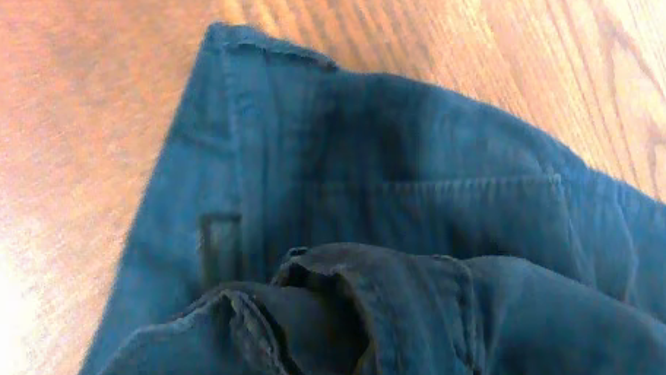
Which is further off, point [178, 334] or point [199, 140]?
point [199, 140]
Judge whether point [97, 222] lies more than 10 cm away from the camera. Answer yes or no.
Yes.
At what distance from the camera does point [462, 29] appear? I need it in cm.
26.6
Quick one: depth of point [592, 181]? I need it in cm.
28.0
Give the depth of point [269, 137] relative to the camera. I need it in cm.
20.6
